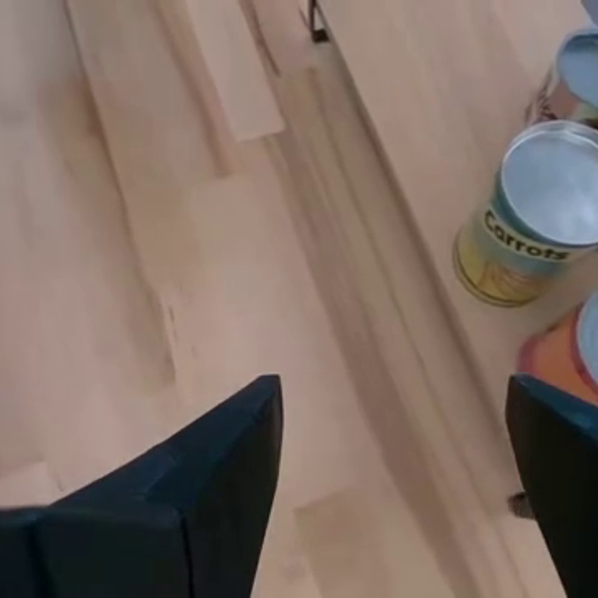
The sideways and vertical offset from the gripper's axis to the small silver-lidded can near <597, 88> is 14.0 centimeters to the right and 6.2 centimeters up.
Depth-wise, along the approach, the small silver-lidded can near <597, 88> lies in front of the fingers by 26.3 centimeters.
